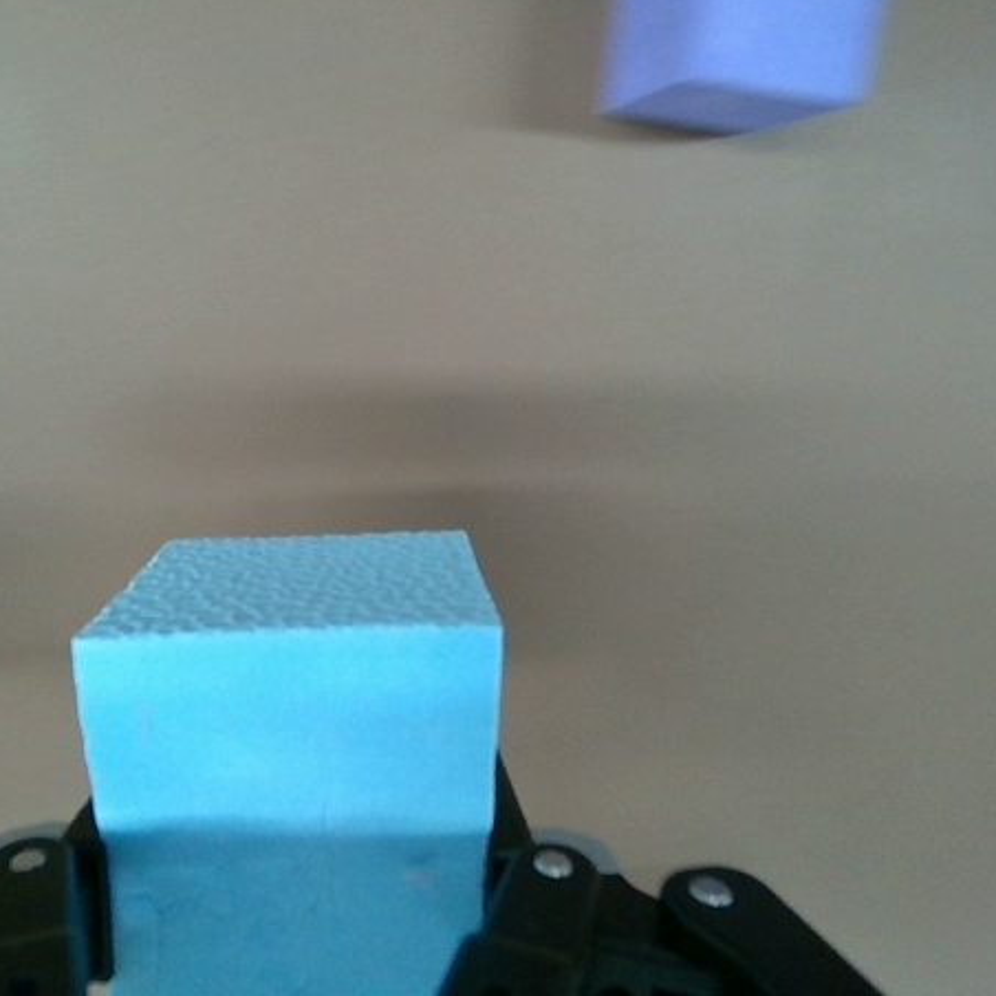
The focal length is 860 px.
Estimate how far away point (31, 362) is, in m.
0.297
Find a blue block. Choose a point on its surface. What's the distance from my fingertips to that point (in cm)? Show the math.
Where the fingertips would meet: at (319, 781), depth ≈ 16.4 cm
Blue block: at (739, 36), depth ≈ 25.2 cm
Forward = object depth - fingertip depth = 25.2 - 16.4 = 8.8 cm
Right of the fingertips ≈ 11.9 cm
Down from the fingertips ≈ -18.9 cm
Distance = √(forward² + right² + down²) = √(8.8² + 11.9² + (-18.9)²) = 24.0 cm
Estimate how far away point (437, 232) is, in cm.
31.1
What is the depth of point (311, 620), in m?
0.117
